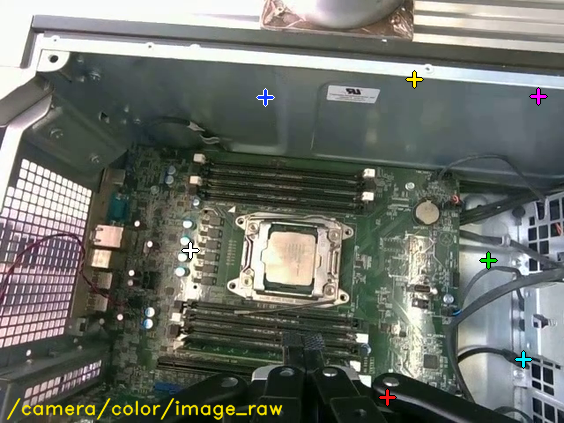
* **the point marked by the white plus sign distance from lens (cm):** 30.7
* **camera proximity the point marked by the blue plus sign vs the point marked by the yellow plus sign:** point marked by the yellow plus sign
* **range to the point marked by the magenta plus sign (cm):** 17.9
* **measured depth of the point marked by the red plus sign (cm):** 10.4
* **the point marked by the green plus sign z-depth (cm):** 31.5
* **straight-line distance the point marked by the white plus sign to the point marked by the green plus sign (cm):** 27.0
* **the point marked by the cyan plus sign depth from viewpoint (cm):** 29.2
